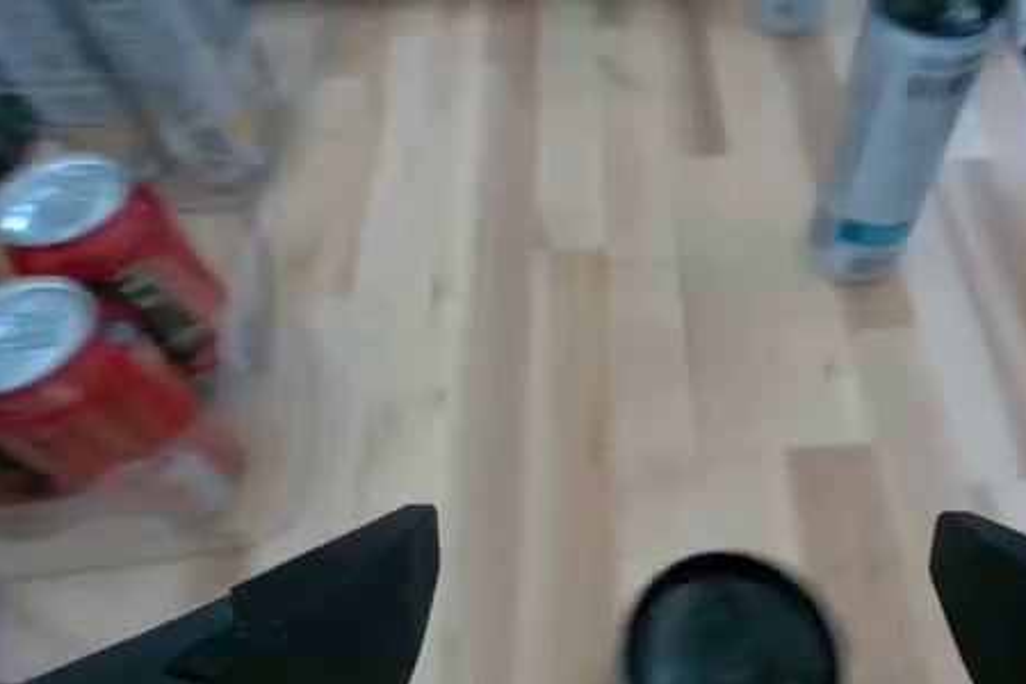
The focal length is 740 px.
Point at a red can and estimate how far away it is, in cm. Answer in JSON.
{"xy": [51, 377], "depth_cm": 26.2}
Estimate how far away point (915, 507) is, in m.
0.36
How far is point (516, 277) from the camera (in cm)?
44.5
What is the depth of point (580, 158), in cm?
49.7
